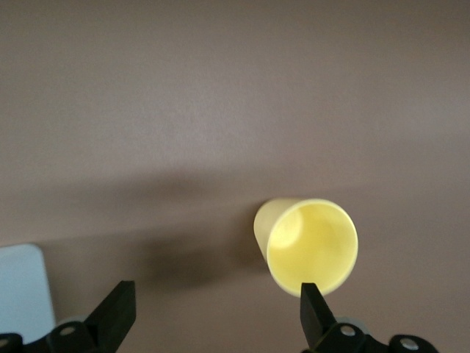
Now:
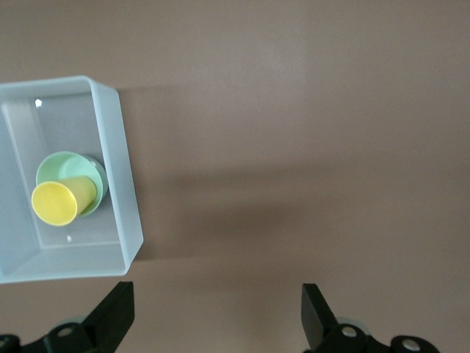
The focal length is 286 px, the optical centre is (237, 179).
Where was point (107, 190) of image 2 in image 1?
out of view
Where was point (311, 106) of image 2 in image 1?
[376, 245]
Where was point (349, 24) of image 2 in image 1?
[422, 129]
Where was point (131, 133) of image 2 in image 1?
hidden
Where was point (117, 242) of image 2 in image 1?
out of view
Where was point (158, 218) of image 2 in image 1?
out of view
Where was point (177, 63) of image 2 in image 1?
[164, 193]
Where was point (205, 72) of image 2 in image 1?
[215, 205]
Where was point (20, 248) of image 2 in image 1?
out of view
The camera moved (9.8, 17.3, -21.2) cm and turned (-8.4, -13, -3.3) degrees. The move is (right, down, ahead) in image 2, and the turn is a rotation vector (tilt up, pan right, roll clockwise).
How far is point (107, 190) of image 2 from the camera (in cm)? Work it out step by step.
Match in image 1: out of view, so can't triangulate
Depth: about 55.9 cm
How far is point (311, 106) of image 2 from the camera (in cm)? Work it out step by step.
Match in image 1: (376, 245)
Lens distortion: small
With the camera's turn undone = (376, 245) rotated by (8.4, 13, 3.3) degrees = (459, 219)
Disparity in x = 459 - 311 = 148 px
Pixels from centre = 459 - 237 = 222 px
Depth = (focal length * move right - pixels from centre * move ahead) / disparity = (286 * 9.8 - 222 * (-21.2)) / 148 = (2802.8 - (-4706.4)) / 148 = 7509.2 / 148 = 50.7 cm
